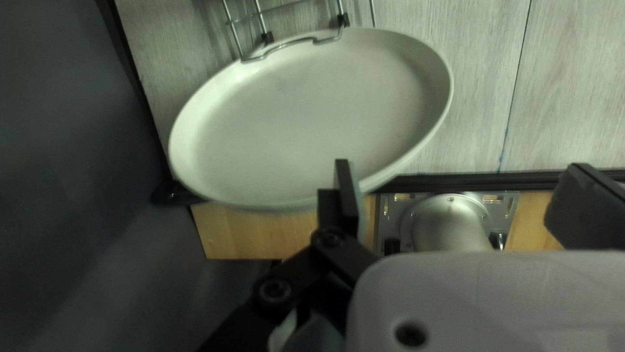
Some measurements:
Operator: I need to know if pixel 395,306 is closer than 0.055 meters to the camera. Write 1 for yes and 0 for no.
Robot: 0
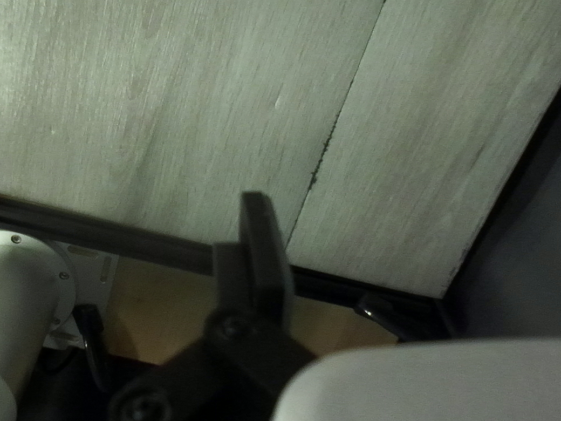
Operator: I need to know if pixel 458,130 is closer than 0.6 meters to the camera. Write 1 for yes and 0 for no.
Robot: 1
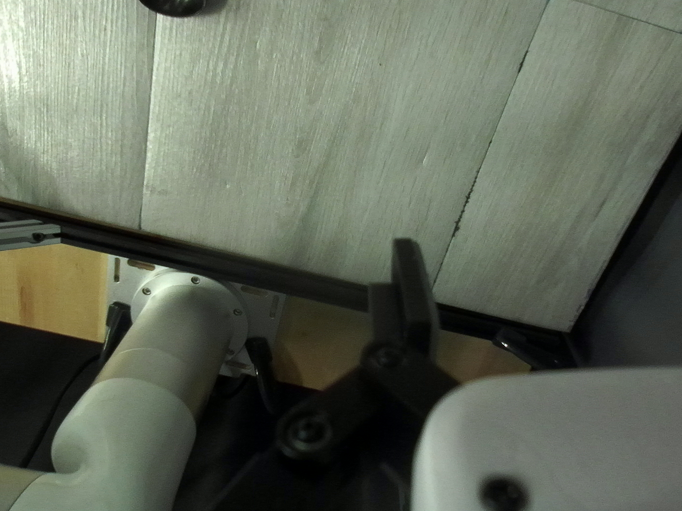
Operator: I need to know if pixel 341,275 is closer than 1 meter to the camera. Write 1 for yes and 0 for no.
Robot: 1
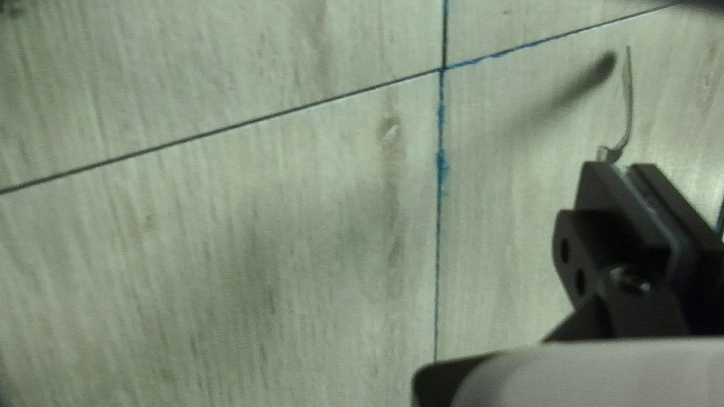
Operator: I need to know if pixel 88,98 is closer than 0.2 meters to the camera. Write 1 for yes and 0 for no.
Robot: 1
